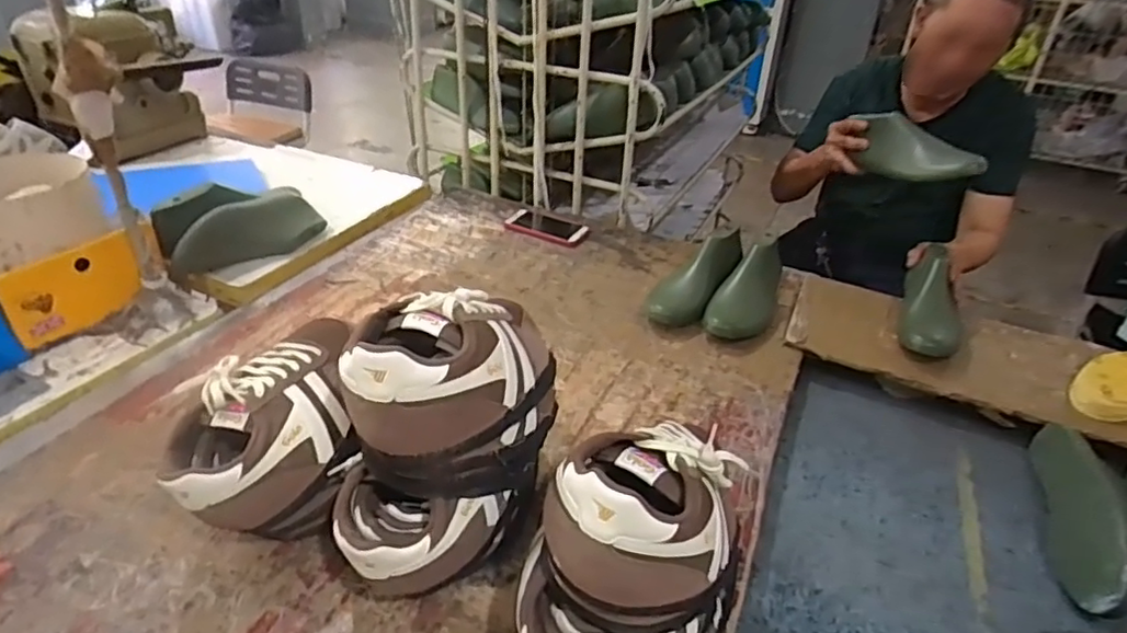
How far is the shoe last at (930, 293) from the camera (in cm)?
107.9
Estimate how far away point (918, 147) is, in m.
1.121
